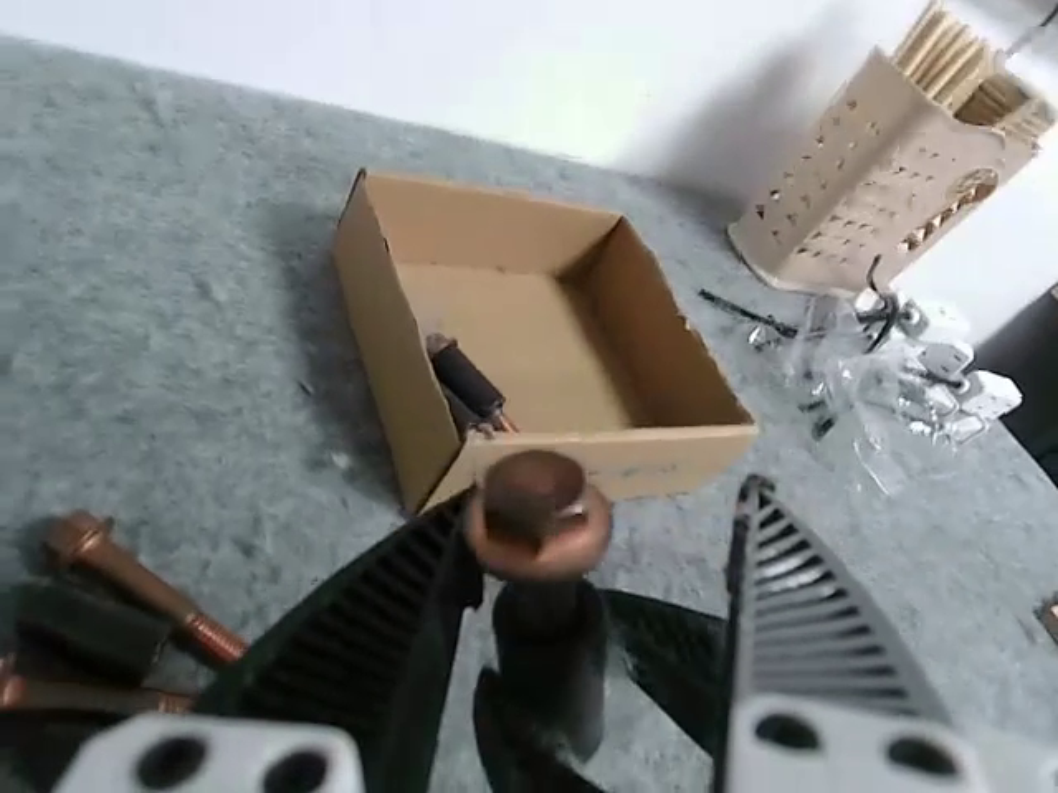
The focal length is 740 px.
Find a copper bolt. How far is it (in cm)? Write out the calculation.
Location: (78, 537)
Opposite edges: (55, 524), (219, 623)
Size in the image = √((219 − 55)² + (623 − 524)²) = 192 px
Physical size ≈ 5.3 cm
Distance = focal length × physical size / size in the image = 740 × 5.3 / 192 = 20.4 cm
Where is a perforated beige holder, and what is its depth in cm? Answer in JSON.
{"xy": [895, 169], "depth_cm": 49.4}
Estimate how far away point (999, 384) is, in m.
0.55
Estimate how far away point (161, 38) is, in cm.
37.4
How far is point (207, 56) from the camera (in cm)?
38.9
